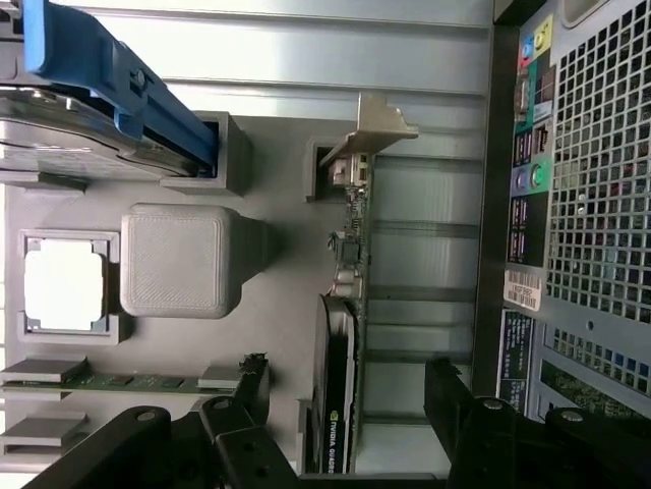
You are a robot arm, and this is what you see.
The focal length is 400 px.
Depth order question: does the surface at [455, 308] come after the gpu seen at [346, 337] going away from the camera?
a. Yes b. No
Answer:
a. Yes
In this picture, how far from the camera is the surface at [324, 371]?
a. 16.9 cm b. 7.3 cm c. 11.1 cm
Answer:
a. 16.9 cm
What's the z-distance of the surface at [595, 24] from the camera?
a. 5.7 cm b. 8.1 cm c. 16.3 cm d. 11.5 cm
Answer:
c. 16.3 cm
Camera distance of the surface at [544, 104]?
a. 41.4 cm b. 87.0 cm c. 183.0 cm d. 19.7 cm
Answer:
d. 19.7 cm
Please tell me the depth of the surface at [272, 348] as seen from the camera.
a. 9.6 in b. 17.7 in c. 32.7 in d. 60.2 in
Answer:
a. 9.6 in
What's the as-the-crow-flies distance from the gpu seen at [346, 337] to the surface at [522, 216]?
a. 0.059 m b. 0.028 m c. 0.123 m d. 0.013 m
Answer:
c. 0.123 m
